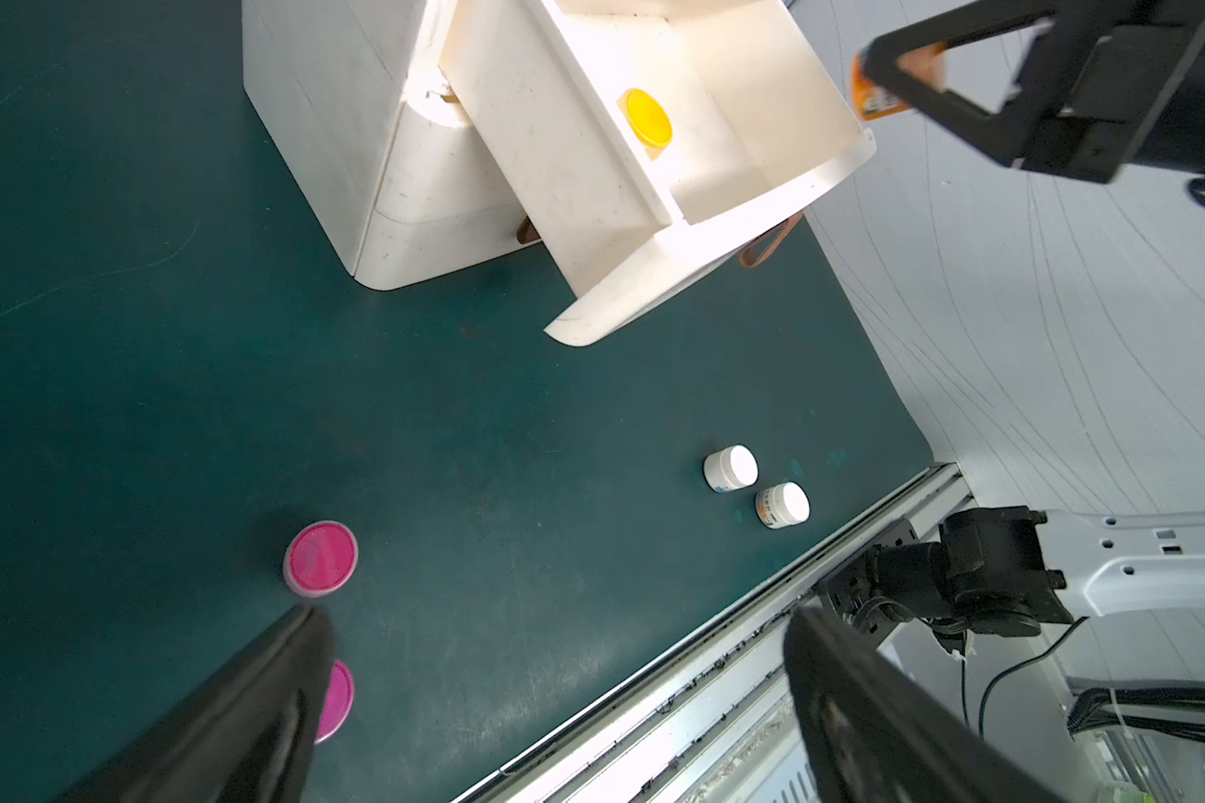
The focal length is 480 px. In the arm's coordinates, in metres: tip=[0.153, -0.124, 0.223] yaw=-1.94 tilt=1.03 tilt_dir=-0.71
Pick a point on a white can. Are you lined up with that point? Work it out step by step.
White can: pixel (730, 468)
Where the gripper would land if lowered straight down: (370, 628)
Gap right in the image ≈ 0.270 m
Gap up in the image ≈ 0.114 m
Image right, in the arm's axes = (cos(yaw), sin(yaw)) = (cos(-1.94), sin(-1.94)) = (-0.361, -0.933)
Image up, in the arm's axes = (-sin(yaw), cos(yaw)) = (0.933, -0.361)
Move = gap right × image right + gap up × image up = 0.270 × (-0.361, -0.933) + 0.114 × (0.933, -0.361) = (0.009, -0.293) m
Goal = tip + move = (0.153, -0.124) + (0.009, -0.293) = (0.162, -0.417) m
Length of the move = √(0.009² + (-0.293)²) = 0.293 m
Lined up (within 0.02 m)? 0.293 ≥ 0.02, so no
